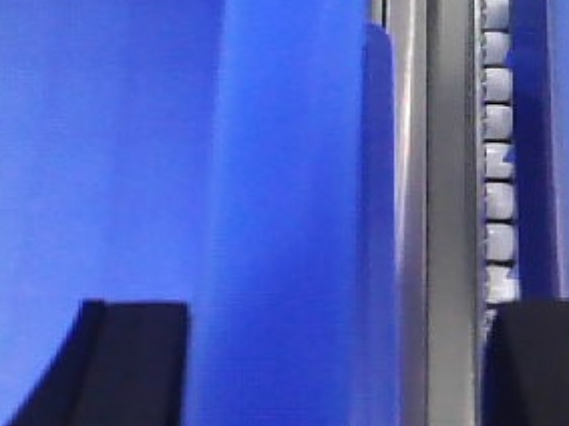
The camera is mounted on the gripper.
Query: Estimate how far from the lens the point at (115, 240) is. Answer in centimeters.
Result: 26.8cm or so.
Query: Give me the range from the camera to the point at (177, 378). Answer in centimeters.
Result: I'd estimate 10.0cm.
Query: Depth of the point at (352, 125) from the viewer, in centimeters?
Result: 12.8cm.
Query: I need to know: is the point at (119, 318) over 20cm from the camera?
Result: no
